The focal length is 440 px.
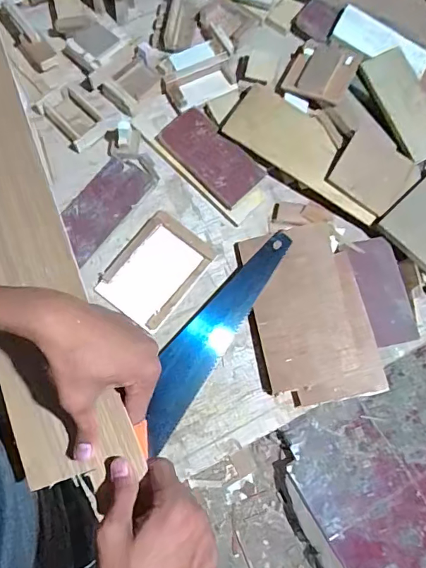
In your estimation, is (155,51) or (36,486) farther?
(155,51)

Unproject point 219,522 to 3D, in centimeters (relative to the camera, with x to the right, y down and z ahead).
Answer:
(2.0, 71.9, 129.7)

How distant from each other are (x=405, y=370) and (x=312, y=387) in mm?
806

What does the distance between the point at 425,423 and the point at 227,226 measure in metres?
0.952

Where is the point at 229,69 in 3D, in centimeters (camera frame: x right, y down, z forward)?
(3.1, -41.4, 88.8)

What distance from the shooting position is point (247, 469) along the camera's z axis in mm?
1340

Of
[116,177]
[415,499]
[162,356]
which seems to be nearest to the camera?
[162,356]

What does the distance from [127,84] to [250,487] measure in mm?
1139

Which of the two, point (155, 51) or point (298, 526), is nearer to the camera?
point (155, 51)

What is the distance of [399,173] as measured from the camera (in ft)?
2.690

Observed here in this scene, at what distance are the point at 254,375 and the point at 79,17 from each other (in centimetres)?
76.3

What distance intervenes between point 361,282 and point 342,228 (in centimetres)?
10.6

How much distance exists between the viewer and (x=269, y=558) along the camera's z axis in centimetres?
127.5

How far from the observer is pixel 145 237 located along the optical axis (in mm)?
790

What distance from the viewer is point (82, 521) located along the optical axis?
534 millimetres

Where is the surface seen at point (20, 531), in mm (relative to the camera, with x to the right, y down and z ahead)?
(-168, 216, 368)

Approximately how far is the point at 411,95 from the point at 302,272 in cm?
39.9

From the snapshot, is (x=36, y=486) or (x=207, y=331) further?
(x=207, y=331)

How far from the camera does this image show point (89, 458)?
0.361 m

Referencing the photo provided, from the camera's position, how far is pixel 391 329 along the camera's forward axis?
0.754m

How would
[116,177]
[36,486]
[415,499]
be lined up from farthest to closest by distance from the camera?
[415,499]
[116,177]
[36,486]

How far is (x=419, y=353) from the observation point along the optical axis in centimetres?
140.7

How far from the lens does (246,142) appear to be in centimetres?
83.2
